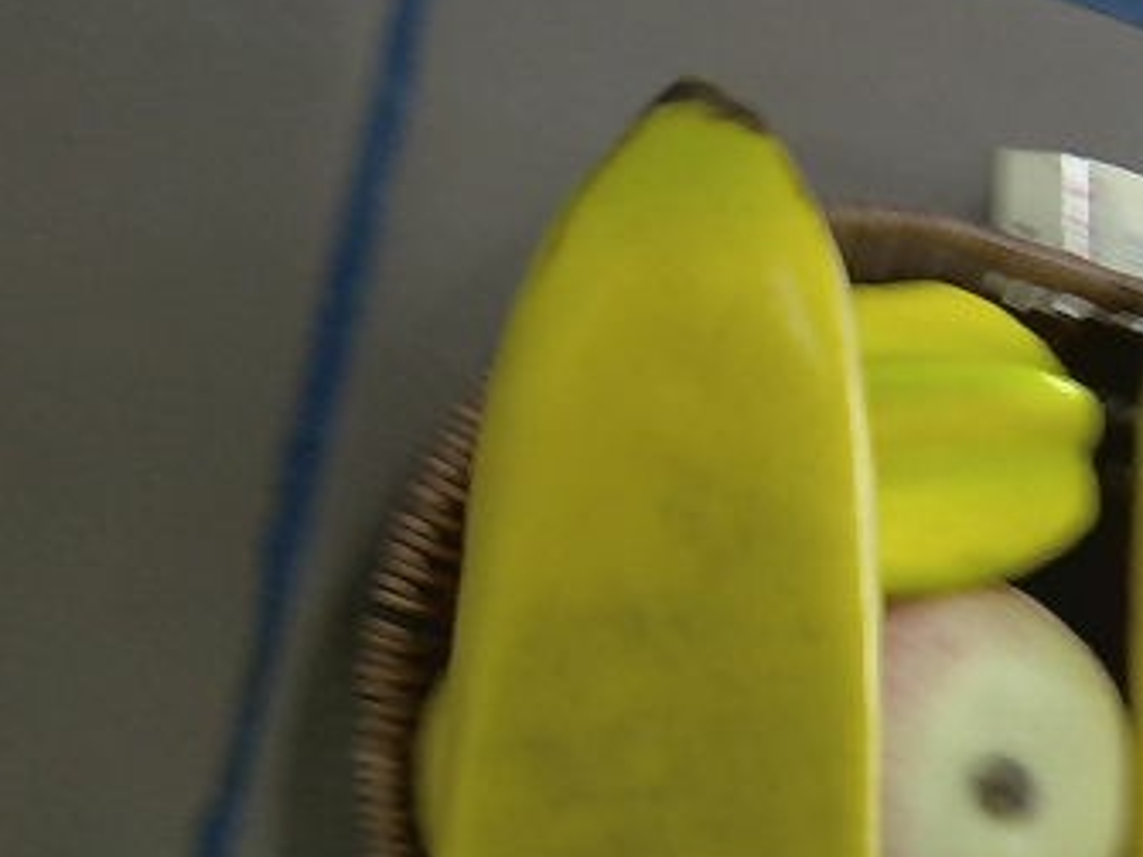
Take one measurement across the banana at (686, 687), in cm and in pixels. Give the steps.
True size ~ 3.4 cm
Edges: (447, 675), (873, 698)
Apparent size = sqrt((873 - 447)**2 + (698 - 675)**2) = 427 px
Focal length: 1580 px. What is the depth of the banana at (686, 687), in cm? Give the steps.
Distance = focal length * true size / apparent size = 1580 * 3.4 / 427 = 12.6 cm
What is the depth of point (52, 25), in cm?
35.9
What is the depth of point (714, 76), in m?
0.389
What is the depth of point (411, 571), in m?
0.332
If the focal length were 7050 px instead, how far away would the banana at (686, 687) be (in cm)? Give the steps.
Distance = focal length * true size / apparent size = 7050 * 3.4 / 427 = 56.1 cm
